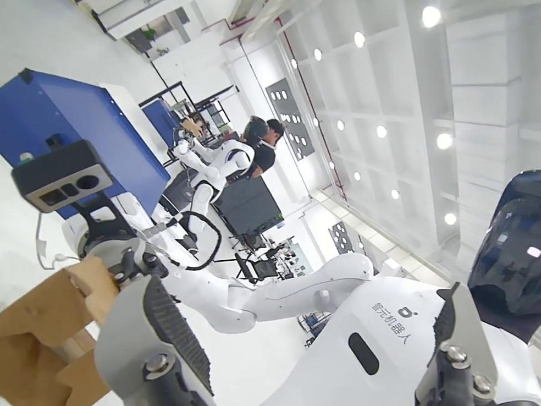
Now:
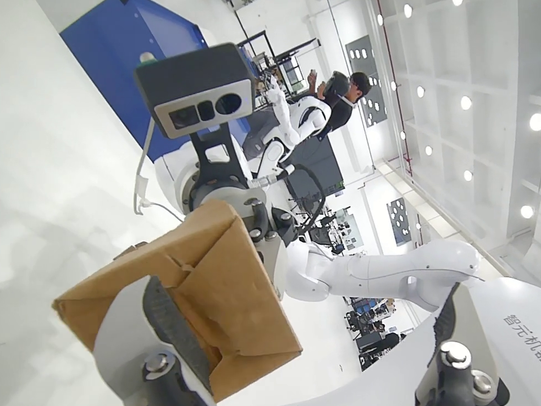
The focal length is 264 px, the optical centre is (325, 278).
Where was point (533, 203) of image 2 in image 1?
[453, 211]
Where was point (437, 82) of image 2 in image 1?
[354, 115]
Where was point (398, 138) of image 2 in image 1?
[328, 168]
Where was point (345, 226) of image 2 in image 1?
[291, 256]
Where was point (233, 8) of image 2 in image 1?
[149, 59]
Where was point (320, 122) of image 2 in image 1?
[244, 163]
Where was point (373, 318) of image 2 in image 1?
hidden
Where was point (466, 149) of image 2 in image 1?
[389, 171]
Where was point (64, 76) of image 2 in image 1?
out of view
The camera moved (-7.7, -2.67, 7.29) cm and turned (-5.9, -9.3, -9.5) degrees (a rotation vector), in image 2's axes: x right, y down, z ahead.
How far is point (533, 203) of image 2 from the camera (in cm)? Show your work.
Same point in image 1: (453, 211)
Lens distortion: too large to triangulate
Depth ≈ 439.1 cm
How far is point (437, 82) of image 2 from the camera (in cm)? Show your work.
Same point in image 1: (354, 115)
Lens distortion: too large to triangulate
Depth ≈ 483.2 cm
